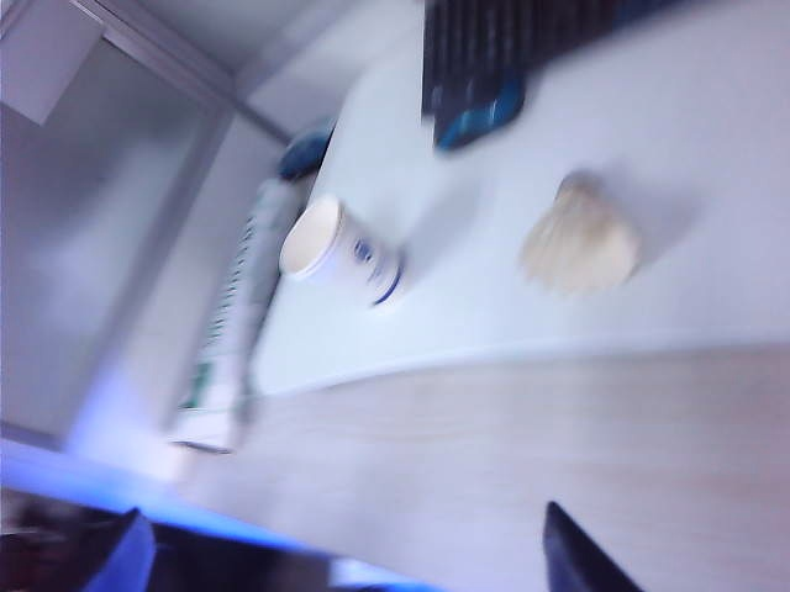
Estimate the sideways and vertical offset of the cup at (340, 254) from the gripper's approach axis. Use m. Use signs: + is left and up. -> (+0.045, -0.116)
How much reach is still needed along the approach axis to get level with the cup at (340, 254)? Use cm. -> 31.8
